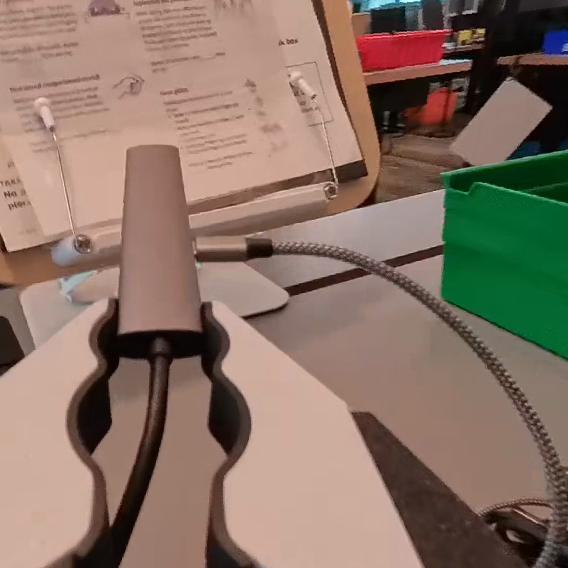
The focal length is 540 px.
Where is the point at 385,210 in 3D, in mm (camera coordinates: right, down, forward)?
(115, -86, 749)

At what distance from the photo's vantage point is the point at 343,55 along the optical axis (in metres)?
0.47

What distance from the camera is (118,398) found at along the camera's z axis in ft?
1.13

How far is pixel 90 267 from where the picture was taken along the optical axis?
32.7 cm

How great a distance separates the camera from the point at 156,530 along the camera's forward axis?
0.796 ft

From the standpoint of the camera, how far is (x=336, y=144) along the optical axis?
446 mm

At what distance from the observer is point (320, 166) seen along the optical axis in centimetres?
43.1

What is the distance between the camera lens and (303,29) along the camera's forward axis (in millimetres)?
450

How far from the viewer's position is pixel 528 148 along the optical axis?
362.7 centimetres

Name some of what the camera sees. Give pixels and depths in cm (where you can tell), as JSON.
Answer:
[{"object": "slim grey hub", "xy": [156, 248], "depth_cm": 14.6}, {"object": "braided cable", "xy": [443, 317]}, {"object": "grey table", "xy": [388, 373], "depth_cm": 38.8}]
